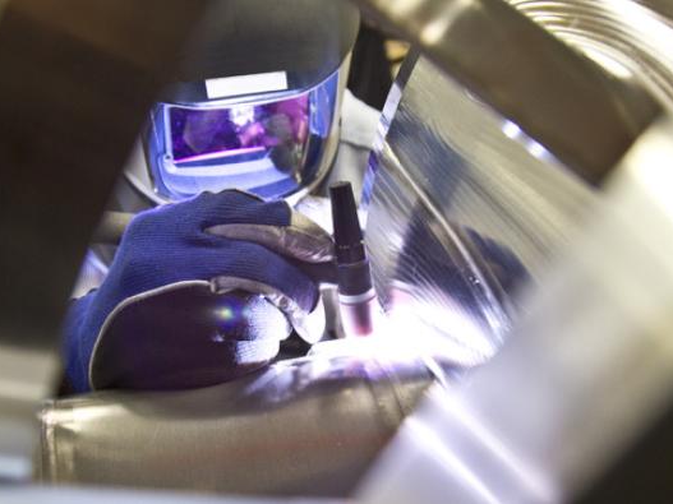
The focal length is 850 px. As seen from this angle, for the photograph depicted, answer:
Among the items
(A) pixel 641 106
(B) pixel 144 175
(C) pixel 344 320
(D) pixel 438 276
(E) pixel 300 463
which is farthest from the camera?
(B) pixel 144 175

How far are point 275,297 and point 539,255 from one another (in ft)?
0.58

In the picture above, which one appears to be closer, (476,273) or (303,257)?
(476,273)

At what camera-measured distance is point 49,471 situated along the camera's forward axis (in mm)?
387

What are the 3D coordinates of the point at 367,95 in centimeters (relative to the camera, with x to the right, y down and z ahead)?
(3, -16, 89)

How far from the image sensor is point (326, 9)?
67cm

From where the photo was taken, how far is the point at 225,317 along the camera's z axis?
478mm

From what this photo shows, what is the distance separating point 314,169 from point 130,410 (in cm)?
47

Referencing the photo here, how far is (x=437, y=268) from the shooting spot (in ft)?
1.58

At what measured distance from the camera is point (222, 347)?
0.48m

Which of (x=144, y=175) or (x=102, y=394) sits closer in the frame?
(x=102, y=394)

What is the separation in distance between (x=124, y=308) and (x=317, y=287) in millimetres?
137

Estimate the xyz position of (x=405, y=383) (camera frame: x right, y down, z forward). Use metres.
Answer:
(0.04, 0.07, 0.45)

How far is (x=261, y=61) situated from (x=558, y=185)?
1.13 feet

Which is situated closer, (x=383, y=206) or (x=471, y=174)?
(x=471, y=174)

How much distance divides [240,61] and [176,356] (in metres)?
0.26

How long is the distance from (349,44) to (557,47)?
1.69ft

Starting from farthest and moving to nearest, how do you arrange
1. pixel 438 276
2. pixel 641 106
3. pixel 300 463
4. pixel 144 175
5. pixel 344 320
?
pixel 144 175 > pixel 344 320 > pixel 438 276 > pixel 300 463 > pixel 641 106

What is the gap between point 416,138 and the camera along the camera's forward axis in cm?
51

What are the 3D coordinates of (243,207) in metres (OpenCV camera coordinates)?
(-0.06, -0.03, 0.54)

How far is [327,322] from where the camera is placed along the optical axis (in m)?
0.65

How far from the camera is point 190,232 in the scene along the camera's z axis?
0.52m

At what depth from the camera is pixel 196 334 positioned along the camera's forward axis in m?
0.47
